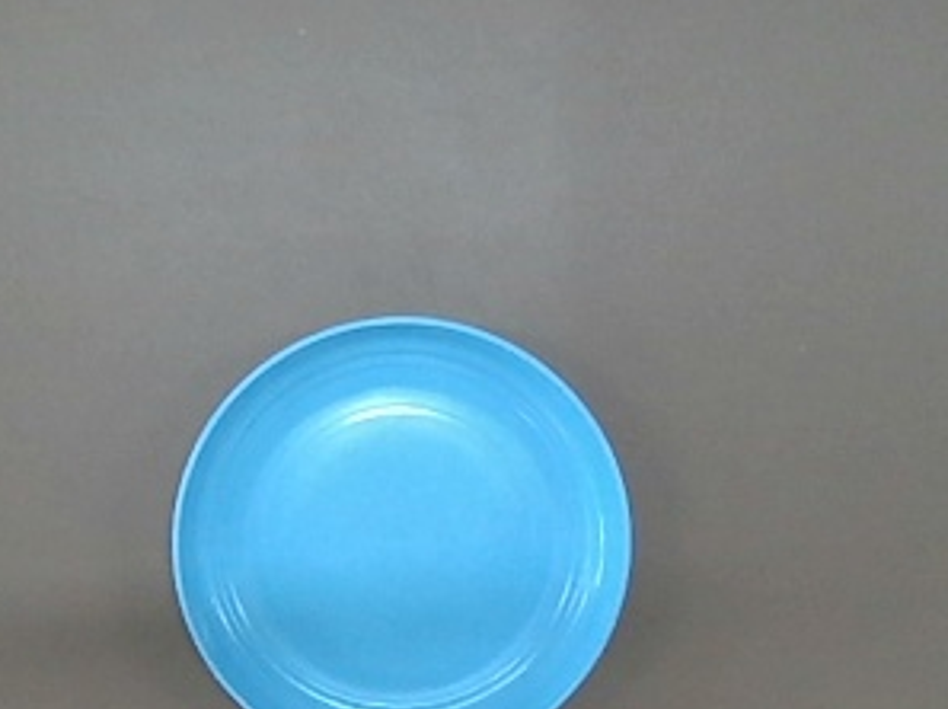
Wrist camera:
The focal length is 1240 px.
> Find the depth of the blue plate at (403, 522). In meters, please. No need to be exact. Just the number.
0.55
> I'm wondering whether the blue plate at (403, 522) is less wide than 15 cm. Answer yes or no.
No.
